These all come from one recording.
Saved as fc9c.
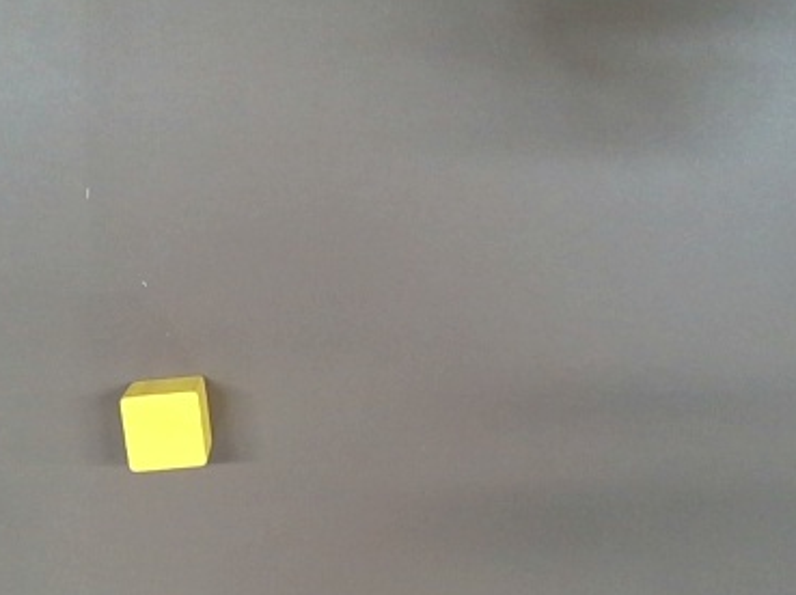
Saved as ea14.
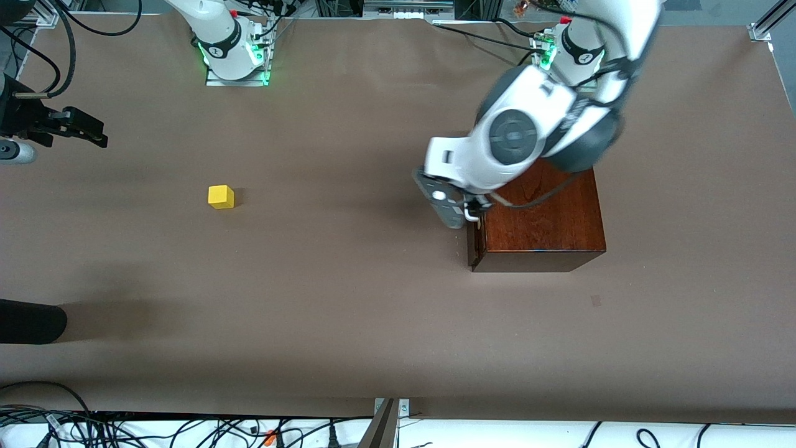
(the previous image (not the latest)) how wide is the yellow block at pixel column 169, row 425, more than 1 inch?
yes
